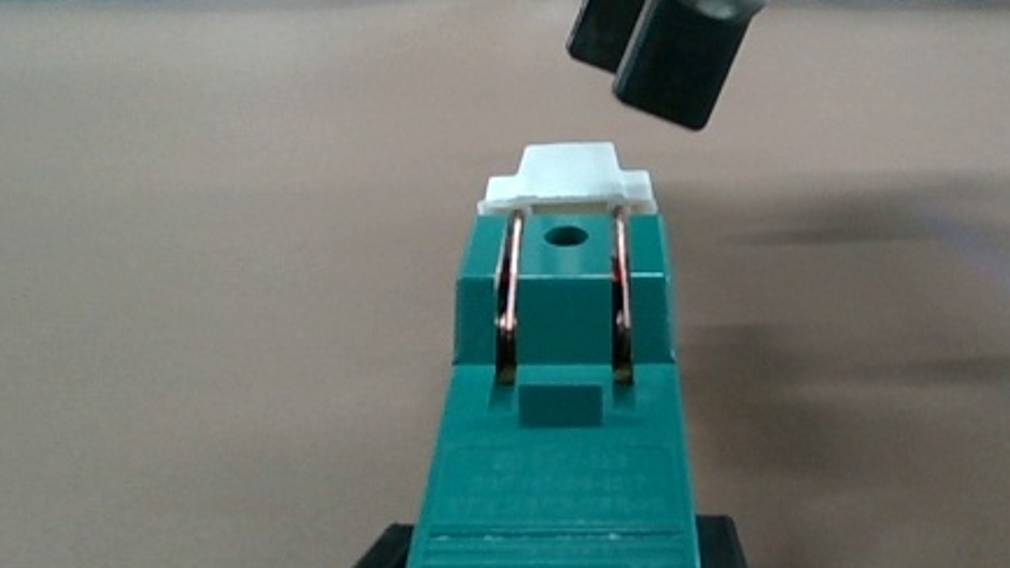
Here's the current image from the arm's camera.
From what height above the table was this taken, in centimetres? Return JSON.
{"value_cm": 13.0}
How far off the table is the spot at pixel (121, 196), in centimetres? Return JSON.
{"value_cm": 0.0}
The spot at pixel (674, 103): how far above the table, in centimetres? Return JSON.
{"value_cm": 6.2}
